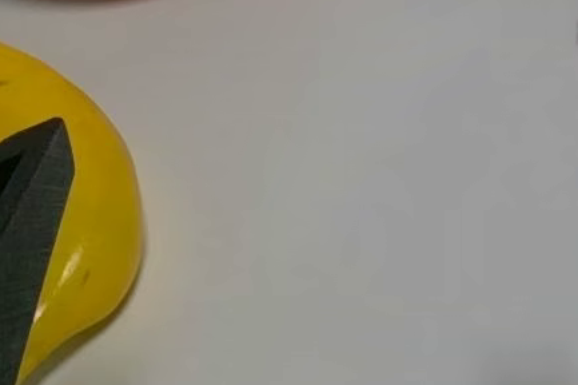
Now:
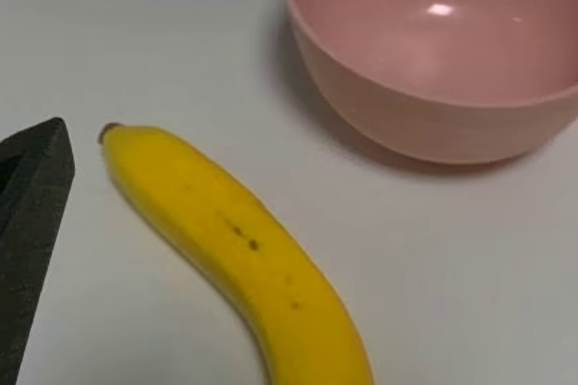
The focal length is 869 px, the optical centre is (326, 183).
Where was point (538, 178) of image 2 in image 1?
out of view
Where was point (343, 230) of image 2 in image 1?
[69, 63]
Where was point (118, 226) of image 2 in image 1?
out of view
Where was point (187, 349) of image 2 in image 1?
out of view
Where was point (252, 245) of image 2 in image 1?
out of view
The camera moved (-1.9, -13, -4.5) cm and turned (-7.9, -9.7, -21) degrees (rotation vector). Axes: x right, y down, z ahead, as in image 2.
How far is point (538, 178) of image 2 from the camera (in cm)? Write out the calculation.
Same point in image 1: out of view, so can't triangulate
Estimated depth: about 38.9 cm
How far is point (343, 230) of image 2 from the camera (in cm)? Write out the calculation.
Same point in image 1: (69, 63)
Lens distortion: small
Corrected for the turn = (69, 63) rotated by (7.9, 9.7, 21) degrees = (295, -113)
Disparity in y = -113 - 230 = -343 px
Pixels from centre = -113 - 183 = -296 px
Depth = (focal length * move down - pixels from centre * move ahead) / disparity = (869 * (-13) - (-296) * (-4.5)) / (-343) = (-11297 - 1332) / (-343) = -12629 / (-343) = 36.8 cm
